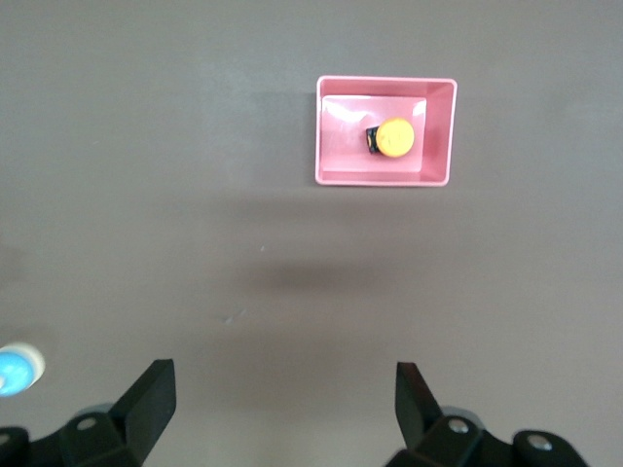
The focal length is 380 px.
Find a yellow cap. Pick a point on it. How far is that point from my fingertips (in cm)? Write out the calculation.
Where the fingertips would meet: pixel (289, 372), depth ≈ 16.4 cm
Yellow cap: pixel (394, 133), depth ≈ 38.1 cm
Ahead = object depth − fingertip depth = 38.1 − 16.4 = 21.7 cm
Right of the fingertips ≈ 9.2 cm
Down from the fingertips ≈ -16.2 cm
Total distance = √(ahead² + right² + down²) = √(21.7² + 9.2² + (-16.2)²) = 28.6 cm
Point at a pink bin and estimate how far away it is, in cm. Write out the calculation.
Location: (353, 104)
Opposite edges: (316, 129), (452, 133)
Size in pixels = √((452 − 316)² + (133 − 129)²) = 136 px
Actual size ≈ 15.1 cm
Depth = focal length × actual size / size in pixels = 380 × 15.1 / 136 = 42.2 cm
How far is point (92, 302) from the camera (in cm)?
49.2
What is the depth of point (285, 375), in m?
0.528
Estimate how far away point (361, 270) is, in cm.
49.8
